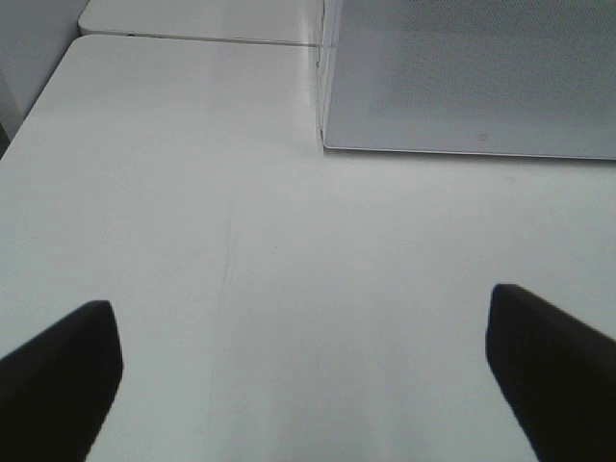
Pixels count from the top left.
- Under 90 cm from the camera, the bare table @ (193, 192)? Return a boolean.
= True
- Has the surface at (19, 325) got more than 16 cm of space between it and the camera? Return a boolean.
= True
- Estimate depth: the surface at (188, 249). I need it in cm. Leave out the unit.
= 43.5
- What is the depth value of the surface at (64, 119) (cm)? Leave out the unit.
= 55.3
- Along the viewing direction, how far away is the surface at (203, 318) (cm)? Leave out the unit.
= 38.9
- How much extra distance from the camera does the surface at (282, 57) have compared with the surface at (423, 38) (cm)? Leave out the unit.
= 24.2
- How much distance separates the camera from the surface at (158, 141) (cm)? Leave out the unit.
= 53.6
